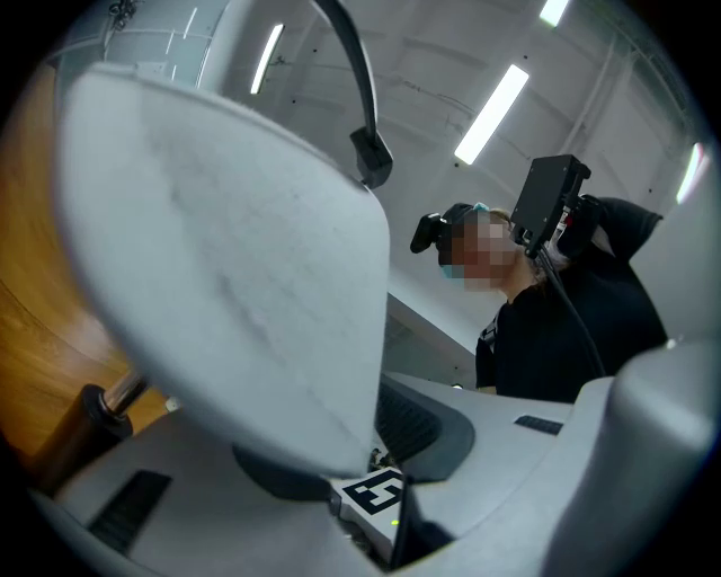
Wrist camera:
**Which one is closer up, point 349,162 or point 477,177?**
point 477,177

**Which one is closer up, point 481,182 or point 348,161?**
point 481,182

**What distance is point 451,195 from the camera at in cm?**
189

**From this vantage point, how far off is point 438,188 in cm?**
192

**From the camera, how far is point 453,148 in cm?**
158

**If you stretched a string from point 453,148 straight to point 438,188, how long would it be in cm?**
56

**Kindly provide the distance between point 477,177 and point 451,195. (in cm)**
40

